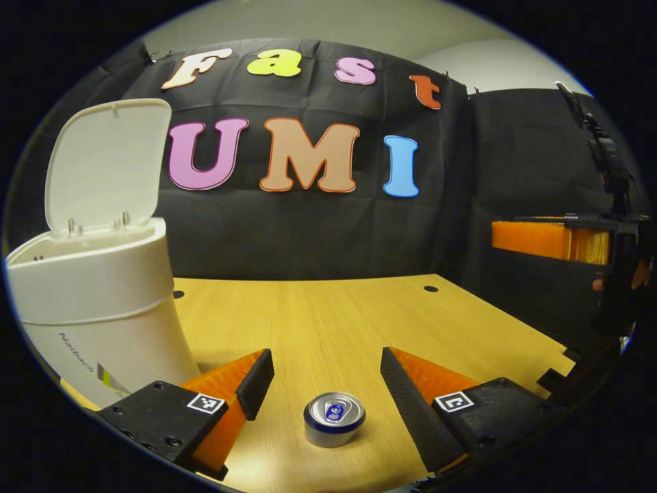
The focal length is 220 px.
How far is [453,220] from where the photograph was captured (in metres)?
0.834

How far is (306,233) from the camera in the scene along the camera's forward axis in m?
0.783

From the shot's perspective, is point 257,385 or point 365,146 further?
point 365,146

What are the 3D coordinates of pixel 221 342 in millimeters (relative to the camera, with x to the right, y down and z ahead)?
(-220, 224, 366)

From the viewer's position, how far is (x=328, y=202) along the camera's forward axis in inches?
30.09

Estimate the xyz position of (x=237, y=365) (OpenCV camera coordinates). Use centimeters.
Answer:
(-5.7, 8.4, 10.8)

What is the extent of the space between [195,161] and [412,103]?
92.0cm

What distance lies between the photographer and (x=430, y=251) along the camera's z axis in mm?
883

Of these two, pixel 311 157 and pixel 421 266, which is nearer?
pixel 311 157

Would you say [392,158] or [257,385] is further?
[392,158]

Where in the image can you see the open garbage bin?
(102,301)

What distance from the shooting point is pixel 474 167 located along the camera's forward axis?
2.508 feet

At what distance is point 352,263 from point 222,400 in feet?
2.617

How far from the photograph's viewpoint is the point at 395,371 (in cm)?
10.7

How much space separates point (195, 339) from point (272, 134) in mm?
736

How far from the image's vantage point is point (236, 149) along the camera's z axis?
64.4 centimetres

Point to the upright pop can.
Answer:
(333,419)

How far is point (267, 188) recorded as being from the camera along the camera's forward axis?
71.3 cm

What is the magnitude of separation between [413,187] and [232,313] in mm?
808
